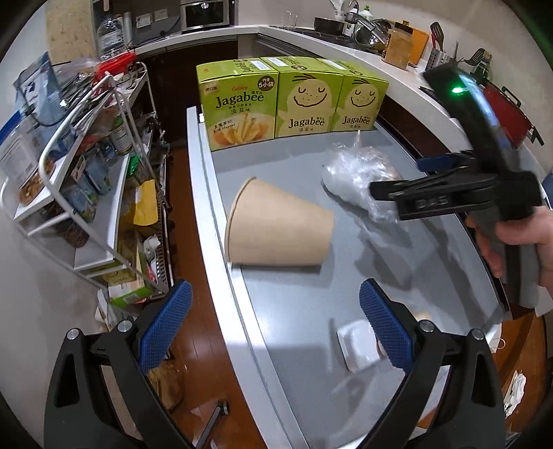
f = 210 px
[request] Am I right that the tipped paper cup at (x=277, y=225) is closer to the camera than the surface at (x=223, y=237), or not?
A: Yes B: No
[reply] A: Yes
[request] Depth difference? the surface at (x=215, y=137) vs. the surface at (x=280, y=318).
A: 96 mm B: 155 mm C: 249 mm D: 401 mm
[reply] A: 96 mm
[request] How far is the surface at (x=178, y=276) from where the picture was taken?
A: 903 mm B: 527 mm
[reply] A: 903 mm
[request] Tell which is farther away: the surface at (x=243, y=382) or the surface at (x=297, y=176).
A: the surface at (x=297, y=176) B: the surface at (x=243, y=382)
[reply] A: the surface at (x=297, y=176)
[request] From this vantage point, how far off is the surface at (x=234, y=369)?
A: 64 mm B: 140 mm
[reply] B: 140 mm
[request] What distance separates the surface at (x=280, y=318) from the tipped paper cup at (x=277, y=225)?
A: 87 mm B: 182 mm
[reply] A: 87 mm
